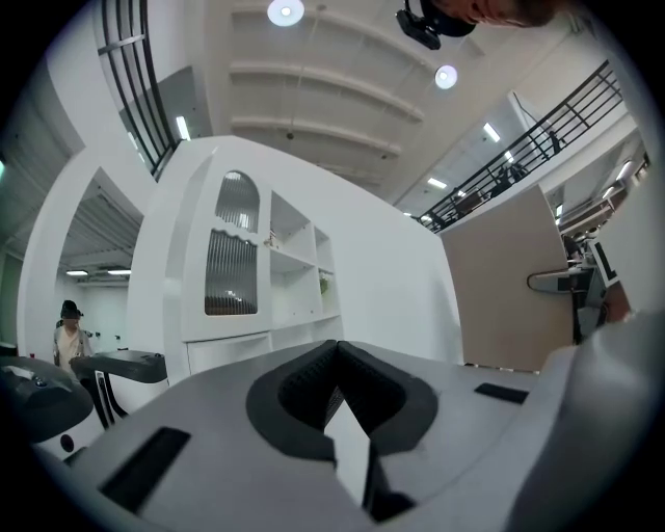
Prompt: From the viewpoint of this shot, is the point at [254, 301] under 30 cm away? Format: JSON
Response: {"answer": false}

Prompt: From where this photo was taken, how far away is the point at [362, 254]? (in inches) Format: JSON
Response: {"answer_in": 60}

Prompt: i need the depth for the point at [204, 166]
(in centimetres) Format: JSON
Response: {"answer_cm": 41}

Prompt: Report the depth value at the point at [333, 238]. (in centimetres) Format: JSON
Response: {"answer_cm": 147}

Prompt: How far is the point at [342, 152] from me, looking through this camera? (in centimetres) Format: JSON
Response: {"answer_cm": 453}

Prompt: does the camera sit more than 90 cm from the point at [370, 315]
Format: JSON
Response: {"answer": true}

